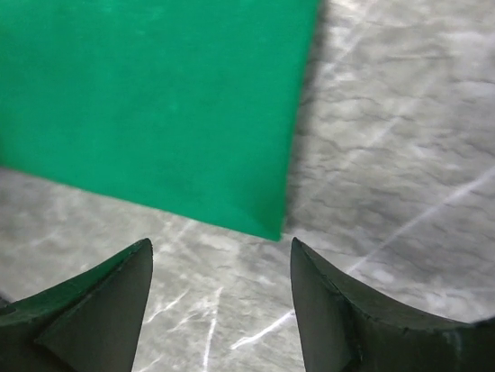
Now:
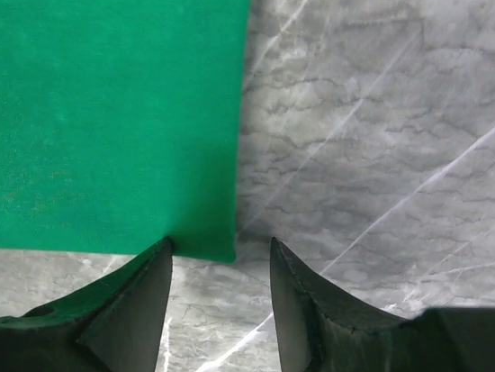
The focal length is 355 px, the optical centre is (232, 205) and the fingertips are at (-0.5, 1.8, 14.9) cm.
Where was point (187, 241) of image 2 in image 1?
[245, 218]
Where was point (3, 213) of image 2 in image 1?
[121, 171]
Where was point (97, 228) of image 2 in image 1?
[181, 194]
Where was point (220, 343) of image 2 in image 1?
[258, 320]
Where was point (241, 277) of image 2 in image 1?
[284, 259]
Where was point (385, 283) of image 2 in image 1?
[411, 289]
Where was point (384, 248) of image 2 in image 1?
[411, 253]
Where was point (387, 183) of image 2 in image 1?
[416, 192]
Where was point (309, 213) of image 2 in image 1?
[346, 210]
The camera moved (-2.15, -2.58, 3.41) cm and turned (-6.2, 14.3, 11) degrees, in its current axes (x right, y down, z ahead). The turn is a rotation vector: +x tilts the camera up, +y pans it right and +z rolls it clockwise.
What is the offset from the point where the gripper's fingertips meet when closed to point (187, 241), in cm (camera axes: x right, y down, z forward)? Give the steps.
In image 1: (245, 218)
Lens distortion: small
Without the rotation = (245, 218) rotated by (6.2, -14.3, -11) degrees = (154, 185)
Shift in y = 185 - 241 = -56 px
Pixels from centre = 185 - 205 = -20 px
Depth = (focal length * move down - pixels from centre * move ahead) / shift = (355 * (-2.58) - (-20) * 3.41) / (-56) = (-915.9 - (-68.2)) / (-56) = -847.7 / (-56) = 15.1 cm
Right of the camera = (x - centre x) * depth / focal length = (187 - 232) * 15.1 / 355 = -1.9 cm
Down from the camera = (y - centre y) * depth / focal length = (241 - 205) * 15.1 / 355 = 1.5 cm
Offset = (right, down, depth) - fingertips = (-1.9, 1.5, 15.1) - (-0.5, 1.8, 14.9) = (-1.4, -0.3, 0.2) cm
Would the fingertips close on that exact spot? yes
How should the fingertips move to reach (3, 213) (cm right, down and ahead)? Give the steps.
In image 1: (121, 171)
Lens distortion: small
Without the rotation = (121, 171) rotated by (6.2, -14.3, -11) degrees = (2, 159)
Shift in y = 159 - 213 = -54 px
Pixels from centre = 159 - 205 = -46 px
Depth = (focal length * move down - pixels from centre * move ahead) / shift = (355 * (-2.58) - (-46) * 3.41) / (-54) = (-915.9 - (-156.86)) / (-54) = -759.04 / (-54) = 14.1 cm
Right of the camera = (x - centre x) * depth / focal length = (3 - 232) * 14.1 / 355 = -9.1 cm
Down from the camera = (y - centre y) * depth / focal length = (213 - 205) * 14.1 / 355 = 0.3 cm
Offset = (right, down, depth) - fingertips = (-9.1, 0.3, 14.1) - (-0.5, 1.8, 14.9) = (-8.6, -1.5, -0.8) cm
Would the fingertips close on that exact spot? no
